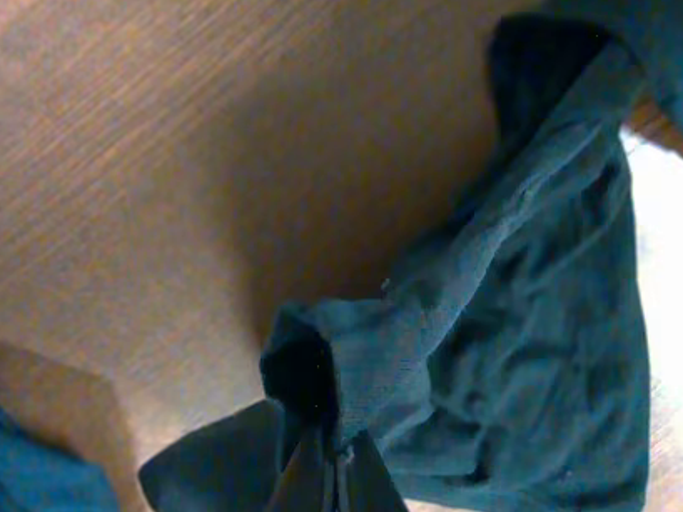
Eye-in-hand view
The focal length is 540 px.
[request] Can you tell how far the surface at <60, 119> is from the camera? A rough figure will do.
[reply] ~0.30 m
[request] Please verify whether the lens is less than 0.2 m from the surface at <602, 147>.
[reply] No
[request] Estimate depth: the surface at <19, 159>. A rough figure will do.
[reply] ~0.30 m
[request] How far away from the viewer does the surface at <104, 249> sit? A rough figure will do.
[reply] ~0.31 m
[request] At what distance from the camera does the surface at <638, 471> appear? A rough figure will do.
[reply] ~0.33 m
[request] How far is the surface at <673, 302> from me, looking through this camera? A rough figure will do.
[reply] ~0.33 m
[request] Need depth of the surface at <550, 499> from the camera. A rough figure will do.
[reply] ~0.33 m
